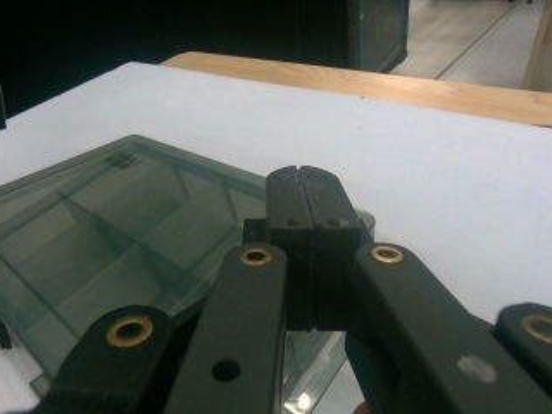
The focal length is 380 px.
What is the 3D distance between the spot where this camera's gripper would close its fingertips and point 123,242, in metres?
0.124

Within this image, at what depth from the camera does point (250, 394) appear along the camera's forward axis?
4.5 cm

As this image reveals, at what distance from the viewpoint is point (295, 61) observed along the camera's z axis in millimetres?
1389

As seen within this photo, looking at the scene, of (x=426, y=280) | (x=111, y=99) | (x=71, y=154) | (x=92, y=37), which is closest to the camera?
(x=426, y=280)

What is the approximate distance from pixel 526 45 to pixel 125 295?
8.104 feet

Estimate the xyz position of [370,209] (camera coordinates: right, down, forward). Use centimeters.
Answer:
(6.1, 0.2, 24.5)

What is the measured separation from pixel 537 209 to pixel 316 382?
6.95 inches

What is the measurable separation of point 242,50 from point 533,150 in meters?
1.215

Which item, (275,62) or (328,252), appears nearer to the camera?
(328,252)

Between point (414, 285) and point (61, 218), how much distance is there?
0.221 metres

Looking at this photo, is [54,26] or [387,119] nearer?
[387,119]

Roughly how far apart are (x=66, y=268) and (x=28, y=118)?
37.8cm

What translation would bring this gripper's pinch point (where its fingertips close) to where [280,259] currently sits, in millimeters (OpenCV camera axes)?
(-7, 4, -38)

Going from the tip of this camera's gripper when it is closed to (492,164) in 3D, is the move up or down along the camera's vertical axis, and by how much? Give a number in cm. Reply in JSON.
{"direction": "up", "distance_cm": 3.6}

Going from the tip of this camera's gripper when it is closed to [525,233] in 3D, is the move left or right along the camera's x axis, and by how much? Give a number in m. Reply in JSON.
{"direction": "right", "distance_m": 0.132}

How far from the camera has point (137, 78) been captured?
515 mm

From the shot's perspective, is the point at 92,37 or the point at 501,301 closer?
the point at 501,301

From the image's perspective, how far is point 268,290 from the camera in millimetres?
65

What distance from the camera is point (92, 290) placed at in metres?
0.175

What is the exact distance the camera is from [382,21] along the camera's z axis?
167.5 cm

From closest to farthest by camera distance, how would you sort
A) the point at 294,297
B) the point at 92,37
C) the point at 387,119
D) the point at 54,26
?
the point at 294,297 → the point at 387,119 → the point at 54,26 → the point at 92,37

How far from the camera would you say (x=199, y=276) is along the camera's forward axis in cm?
17.2

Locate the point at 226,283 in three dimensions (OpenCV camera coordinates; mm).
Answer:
(-9, 14, 67)

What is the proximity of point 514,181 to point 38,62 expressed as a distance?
94.7 centimetres

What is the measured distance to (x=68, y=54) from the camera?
2.878ft

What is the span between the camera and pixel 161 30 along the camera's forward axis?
3.613ft

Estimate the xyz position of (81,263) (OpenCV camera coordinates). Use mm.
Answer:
(-99, 29, 191)
